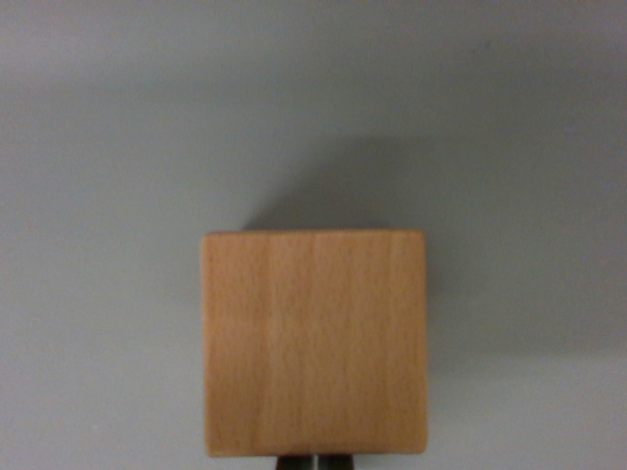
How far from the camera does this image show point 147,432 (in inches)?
6.34

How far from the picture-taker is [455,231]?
159 millimetres

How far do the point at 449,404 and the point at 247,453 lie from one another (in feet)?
0.21

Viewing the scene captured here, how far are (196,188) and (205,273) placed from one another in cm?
4.6

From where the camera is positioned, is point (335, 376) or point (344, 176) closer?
point (335, 376)

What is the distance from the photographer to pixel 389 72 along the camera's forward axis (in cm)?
15.8

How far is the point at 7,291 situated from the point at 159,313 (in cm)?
4.0

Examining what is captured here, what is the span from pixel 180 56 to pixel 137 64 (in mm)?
11

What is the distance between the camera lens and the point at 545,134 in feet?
0.52

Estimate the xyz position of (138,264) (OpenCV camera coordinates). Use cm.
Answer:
(-4.8, 0.6, 15.9)

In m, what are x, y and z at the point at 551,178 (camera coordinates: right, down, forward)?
(0.061, -0.017, 0.158)

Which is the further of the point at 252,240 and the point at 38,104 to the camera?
the point at 38,104

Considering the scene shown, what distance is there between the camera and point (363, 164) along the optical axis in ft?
0.52

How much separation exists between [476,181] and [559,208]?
23 millimetres

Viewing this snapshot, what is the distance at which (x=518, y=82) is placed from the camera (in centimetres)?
15.8

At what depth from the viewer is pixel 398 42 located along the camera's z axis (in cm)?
15.7

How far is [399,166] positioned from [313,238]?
0.05 metres

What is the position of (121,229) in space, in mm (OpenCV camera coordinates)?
(-52, -3, 159)

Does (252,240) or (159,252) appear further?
(159,252)

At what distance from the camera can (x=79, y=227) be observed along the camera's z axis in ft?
0.52

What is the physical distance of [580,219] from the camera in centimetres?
15.9
